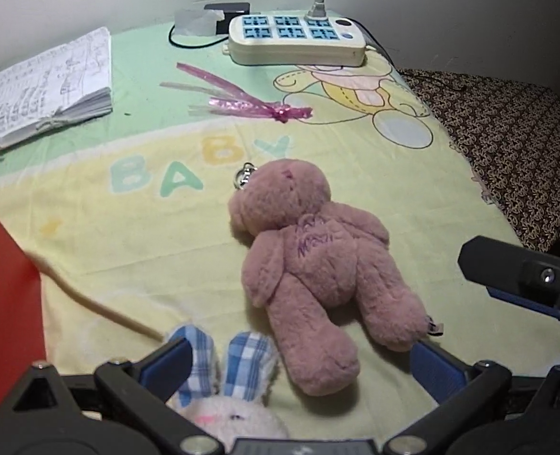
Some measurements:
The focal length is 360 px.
Quick one: depth of the point at [122, 349]?
[A] 6.7cm [B] 20.2cm [C] 3.8cm [D] 11.6cm
-> B
The point at [416, 265] or the point at [153, 424], which one's closer?
[A] the point at [416, 265] [B] the point at [153, 424]
-> B
Say the depth of the point at [51, 258].
[A] 5.6cm [B] 46.1cm [C] 11.3cm [D] 22.8cm
-> D
Which lies at a shorter distance from the camera: the point at [468, 307] or the point at [198, 61]?
[A] the point at [468, 307] [B] the point at [198, 61]
-> A
In this picture, how far from the camera is the point at [207, 212]?
[A] 14.9cm [B] 26.7cm
-> B
So how far is the point at [198, 61] from the point at [153, 424]?
[A] 28.3cm [B] 60.8cm [C] 19.3cm [D] 41.5cm
-> D
How long would a straight line from the point at [51, 258] to the point at [468, 307] be?
[A] 18.2cm [B] 31.7cm
-> B
The point at [207, 212] to the point at [416, 265], how far?
[A] 32.9cm [B] 16.3cm
-> B
